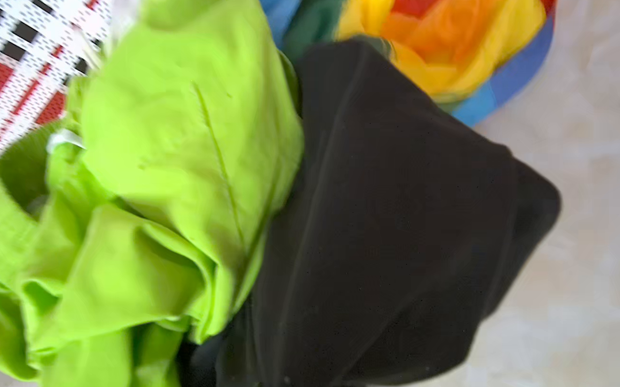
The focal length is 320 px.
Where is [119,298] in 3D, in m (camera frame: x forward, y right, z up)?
(0.144, -0.093, -0.048)

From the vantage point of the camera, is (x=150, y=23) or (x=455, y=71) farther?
(x=455, y=71)

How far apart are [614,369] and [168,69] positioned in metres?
0.24

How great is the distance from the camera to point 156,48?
5.96 inches

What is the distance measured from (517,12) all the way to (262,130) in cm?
13.9

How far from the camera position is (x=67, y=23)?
0.37 m

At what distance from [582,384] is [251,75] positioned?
0.20 m

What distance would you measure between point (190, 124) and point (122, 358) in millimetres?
117

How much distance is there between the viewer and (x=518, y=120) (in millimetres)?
205

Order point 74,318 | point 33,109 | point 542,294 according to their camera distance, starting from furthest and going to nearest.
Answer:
point 33,109 > point 542,294 > point 74,318

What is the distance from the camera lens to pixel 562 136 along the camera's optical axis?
0.630 ft

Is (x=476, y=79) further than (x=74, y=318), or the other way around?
(x=476, y=79)

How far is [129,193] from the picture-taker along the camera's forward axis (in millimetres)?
156

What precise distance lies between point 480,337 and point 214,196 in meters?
0.16

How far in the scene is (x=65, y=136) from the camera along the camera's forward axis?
21.9 centimetres

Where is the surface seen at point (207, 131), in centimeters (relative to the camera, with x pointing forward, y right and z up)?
(14.7, -4.8, 2.6)

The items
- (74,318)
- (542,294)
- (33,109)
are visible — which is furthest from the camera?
(33,109)

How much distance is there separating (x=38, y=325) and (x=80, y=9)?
358 millimetres

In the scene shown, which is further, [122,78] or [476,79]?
[476,79]

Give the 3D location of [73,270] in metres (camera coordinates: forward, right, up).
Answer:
(0.165, -0.133, -0.041)

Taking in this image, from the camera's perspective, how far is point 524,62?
191 millimetres

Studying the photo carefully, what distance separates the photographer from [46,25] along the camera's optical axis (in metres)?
0.36

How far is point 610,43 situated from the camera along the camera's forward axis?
196mm
